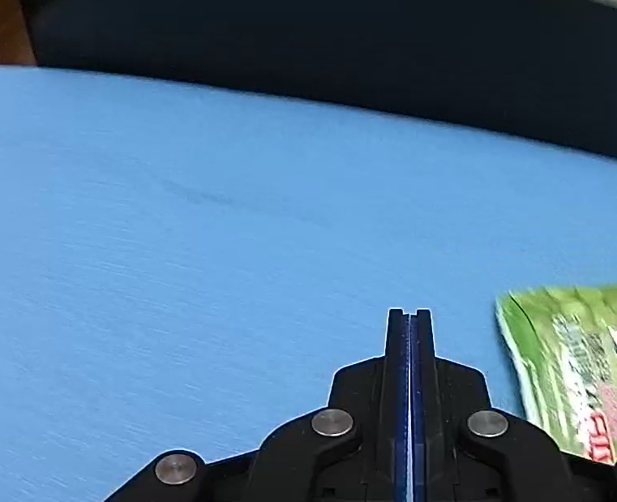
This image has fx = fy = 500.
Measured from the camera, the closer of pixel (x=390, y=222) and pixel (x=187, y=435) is pixel (x=187, y=435).
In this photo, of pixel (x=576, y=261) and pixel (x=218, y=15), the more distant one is pixel (x=218, y=15).
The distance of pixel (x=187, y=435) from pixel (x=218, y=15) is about 9in.
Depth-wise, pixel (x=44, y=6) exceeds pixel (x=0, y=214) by 2in.
